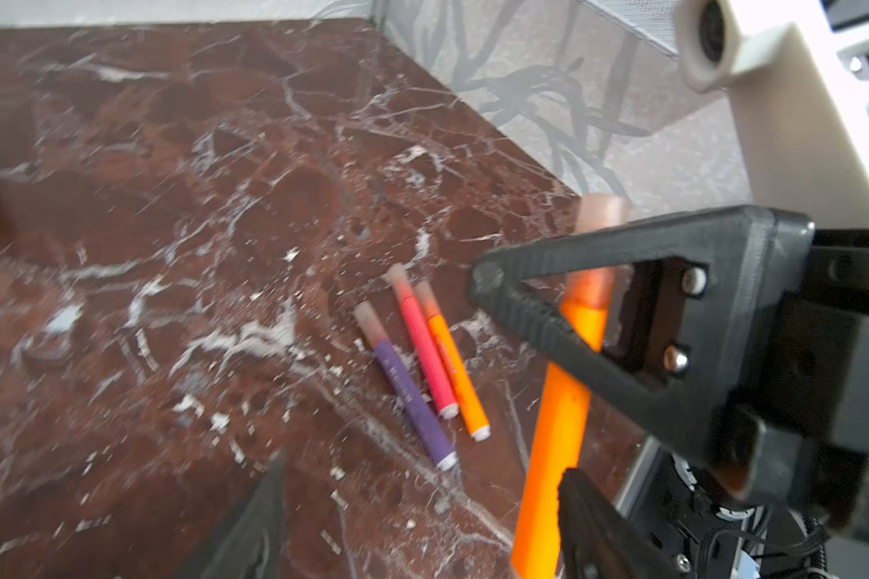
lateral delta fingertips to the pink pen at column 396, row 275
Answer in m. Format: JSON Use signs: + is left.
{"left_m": 0.018}
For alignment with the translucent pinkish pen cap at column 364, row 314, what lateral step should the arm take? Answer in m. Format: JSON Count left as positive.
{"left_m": 0.043}
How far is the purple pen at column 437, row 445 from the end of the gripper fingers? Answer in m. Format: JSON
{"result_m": 0.203}
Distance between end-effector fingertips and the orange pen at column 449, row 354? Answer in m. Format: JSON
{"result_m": 0.239}
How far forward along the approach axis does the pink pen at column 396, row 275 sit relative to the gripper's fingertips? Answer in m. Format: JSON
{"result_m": 0.265}
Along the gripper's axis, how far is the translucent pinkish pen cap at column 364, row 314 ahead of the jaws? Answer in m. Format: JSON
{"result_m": 0.221}
